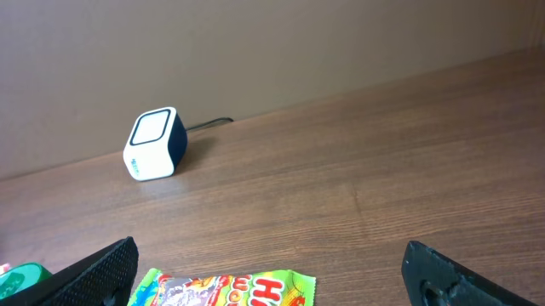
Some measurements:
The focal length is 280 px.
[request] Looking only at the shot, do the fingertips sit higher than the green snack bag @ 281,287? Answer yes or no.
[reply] Yes.
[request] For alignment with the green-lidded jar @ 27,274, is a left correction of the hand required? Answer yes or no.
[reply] yes
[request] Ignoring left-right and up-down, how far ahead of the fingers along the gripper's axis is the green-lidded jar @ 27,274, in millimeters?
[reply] Around 101 millimeters to go.
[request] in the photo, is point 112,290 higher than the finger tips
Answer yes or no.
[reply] No.
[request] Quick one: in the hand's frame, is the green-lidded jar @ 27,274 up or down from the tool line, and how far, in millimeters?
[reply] It's 128 millimeters down.
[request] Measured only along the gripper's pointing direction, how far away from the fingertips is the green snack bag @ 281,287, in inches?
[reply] The green snack bag @ 281,287: 3.7 inches.
